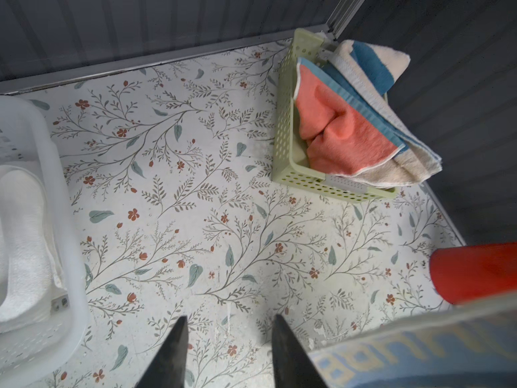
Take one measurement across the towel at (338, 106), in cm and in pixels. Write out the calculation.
Real size ≈ 24.1 cm
Endpoints: (309, 61), (391, 186)
Size in pixels = √((391 − 309)² + (186 − 61)²) = 149 px
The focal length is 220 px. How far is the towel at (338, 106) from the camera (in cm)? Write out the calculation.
Distance = focal length × real size ÷ size in pixels = 220 × 24.1 ÷ 149 = 35.6 cm
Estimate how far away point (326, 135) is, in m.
0.402
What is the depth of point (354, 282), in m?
0.408
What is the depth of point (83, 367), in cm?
27.6
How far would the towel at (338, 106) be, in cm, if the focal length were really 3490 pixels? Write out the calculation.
Distance = focal length × real size ÷ size in pixels = 3490 × 24.1 ÷ 149 = 564.5 cm
